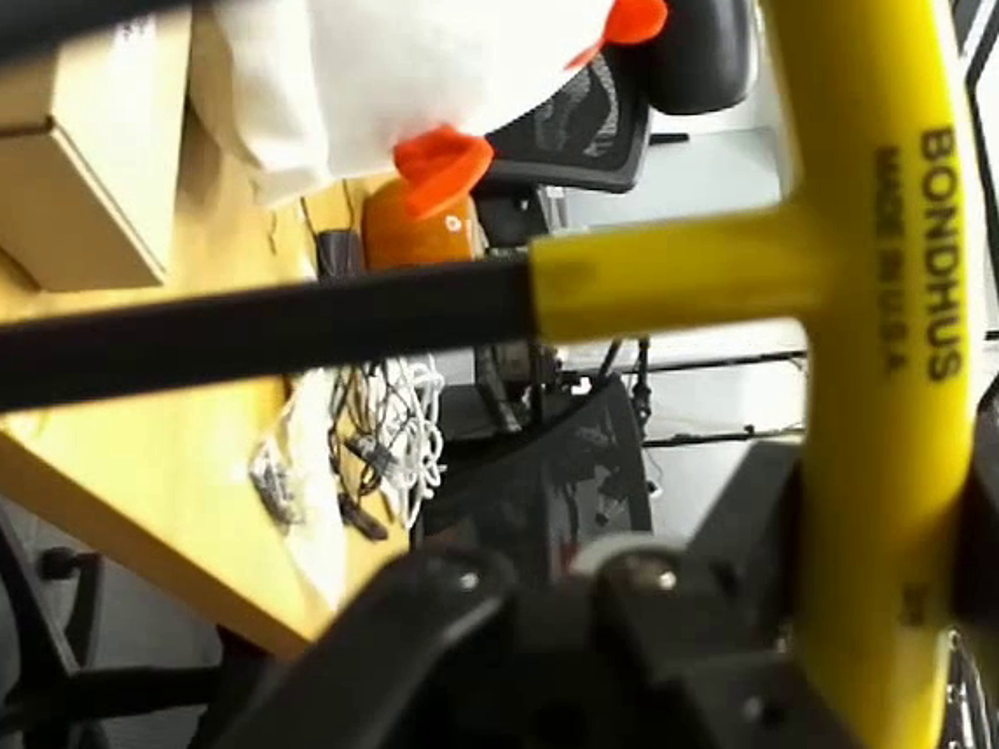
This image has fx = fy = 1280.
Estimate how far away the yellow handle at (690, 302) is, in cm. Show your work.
Actual size ≈ 4.1 cm
Opposite edges: (537, 302), (964, 302)
Apparent size = 964 − 537 = 427 px
Depth = focal length × actual size / apparent size = 1280 × 4.1 / 427 = 12.3 cm
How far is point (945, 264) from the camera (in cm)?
12.0
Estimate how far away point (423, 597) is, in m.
0.12
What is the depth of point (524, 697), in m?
0.10
